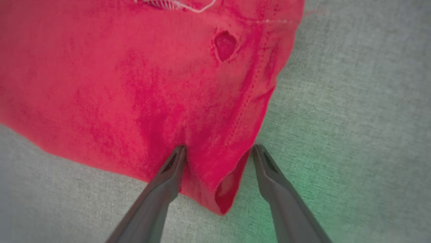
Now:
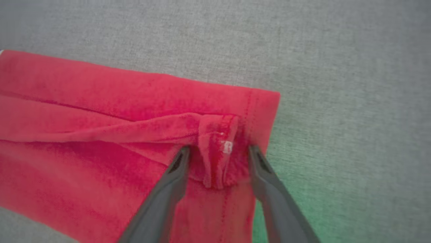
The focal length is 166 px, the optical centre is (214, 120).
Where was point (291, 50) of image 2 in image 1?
[338, 58]
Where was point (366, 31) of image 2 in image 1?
out of view
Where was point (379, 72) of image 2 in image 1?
out of view
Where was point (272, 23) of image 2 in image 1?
[319, 11]
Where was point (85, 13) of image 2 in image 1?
out of view
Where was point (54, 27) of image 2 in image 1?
out of view
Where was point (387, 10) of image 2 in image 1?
out of view
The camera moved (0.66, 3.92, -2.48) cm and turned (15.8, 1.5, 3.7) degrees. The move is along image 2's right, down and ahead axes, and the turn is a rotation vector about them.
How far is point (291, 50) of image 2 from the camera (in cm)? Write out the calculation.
Same point in image 1: (338, 58)
Lens distortion: small
Without the rotation = (338, 58) rotated by (-15.8, -1.5, -3.7) degrees = (321, 100)
Shift in y = 100 - 50 = 50 px
Pixels from centre = 100 - 120 = -20 px
Depth = (focal length * move down - pixels from centre * move ahead) / shift = (166 * 3.92 - (-20) * (-2.48)) / 50 = (650.72 - 49.6) / 50 = 601.12 / 50 = 12.0 cm
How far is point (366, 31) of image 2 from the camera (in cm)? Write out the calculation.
Same point in image 1: out of view, so can't triangulate
Depth ~ 12.2 cm
